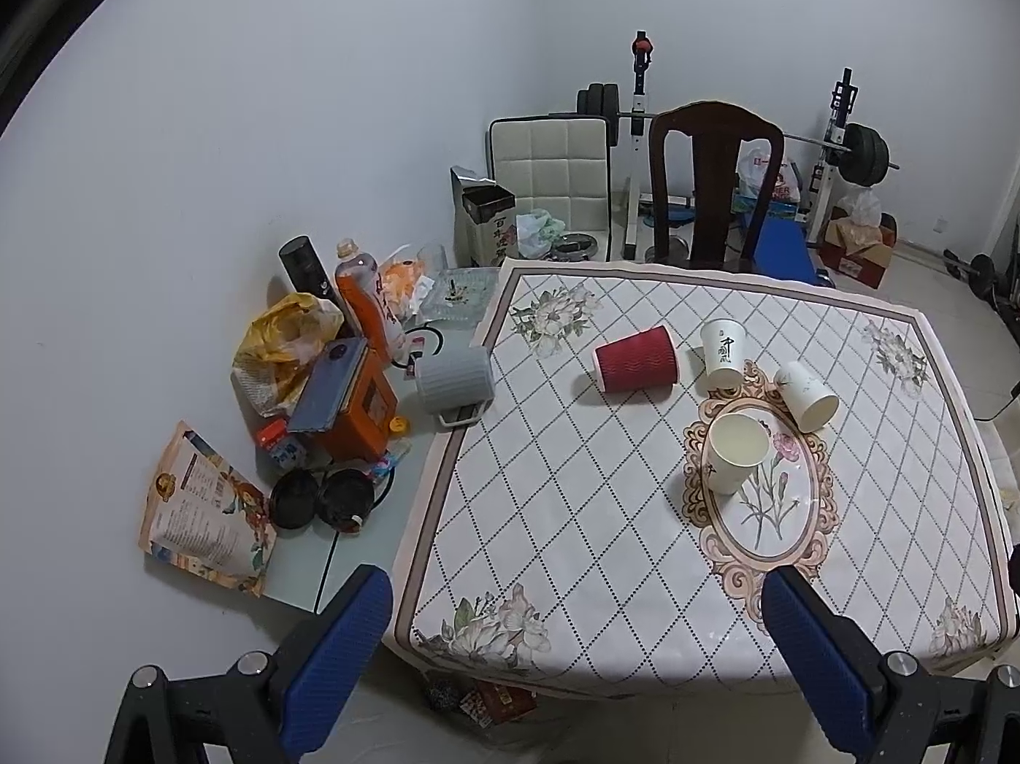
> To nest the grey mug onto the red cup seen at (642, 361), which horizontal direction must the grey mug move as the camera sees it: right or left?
right
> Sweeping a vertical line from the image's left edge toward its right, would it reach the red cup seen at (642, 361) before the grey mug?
no
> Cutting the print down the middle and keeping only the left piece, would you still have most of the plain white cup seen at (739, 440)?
no
